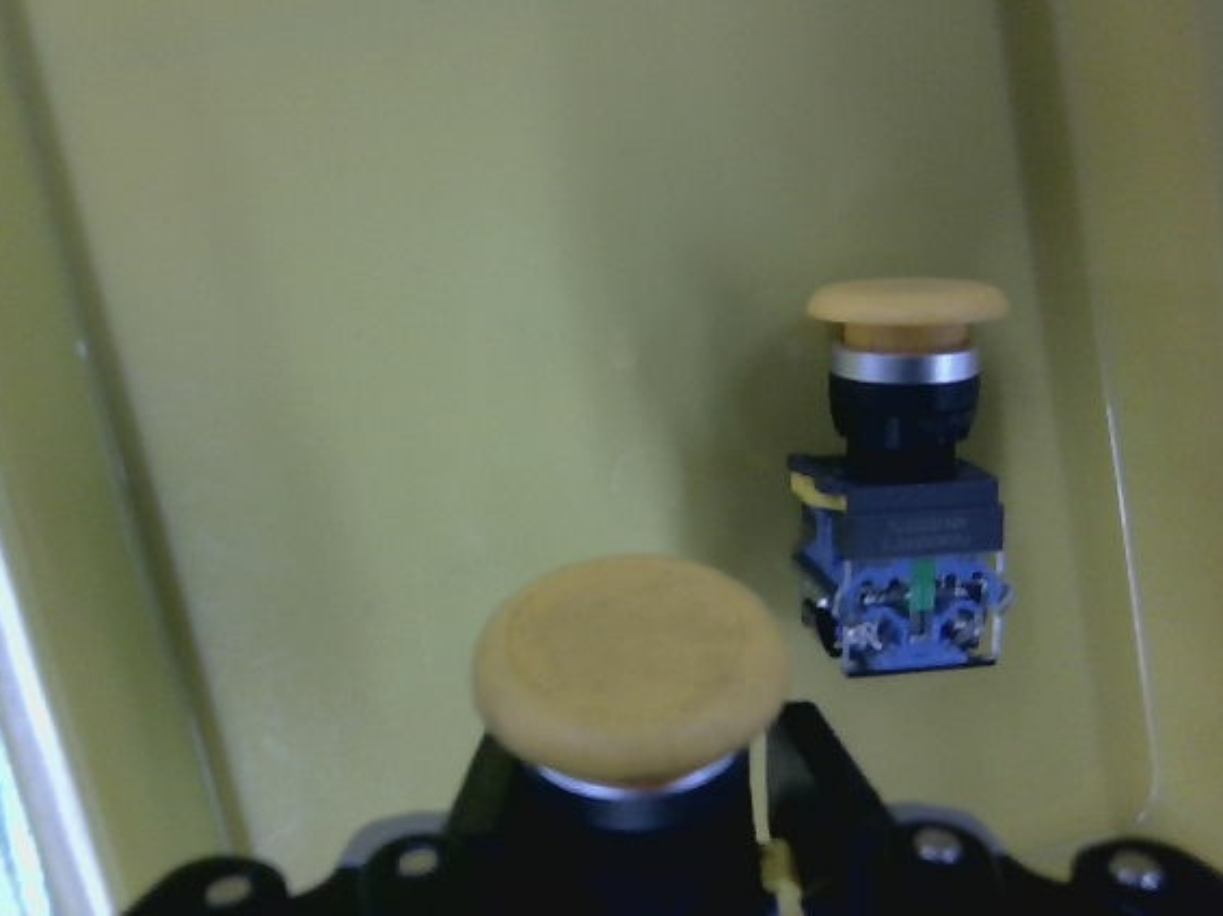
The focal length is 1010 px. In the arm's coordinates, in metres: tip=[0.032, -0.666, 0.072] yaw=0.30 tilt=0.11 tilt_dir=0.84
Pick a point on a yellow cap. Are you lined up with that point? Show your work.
Yellow cap: pixel (632, 668)
Going straight down, the gripper lands at: (651, 759)
Gap right in the image ~ -0.007 m
Gap up in the image ~ 0.025 m
Image right, in the arm's axes = (cos(yaw), sin(yaw)) = (cos(0.30), sin(0.30)) = (0.955, 0.296)
Image up, in the arm's axes = (-sin(yaw), cos(yaw)) = (-0.296, 0.955)
Move = gap right * image right + gap up * image up = -0.007 * (0.955, 0.296) + 0.025 * (-0.296, 0.955) = (-0.014, 0.022) m
Goal = tip + move = (0.032, -0.666) + (-0.014, 0.022) = (0.018, -0.644) m
Distance to move = sqrt((-0.014)**2 + 0.022**2) = 0.026 m
Lined up (within 0.02 m)? 0.026 >= 0.02, so no
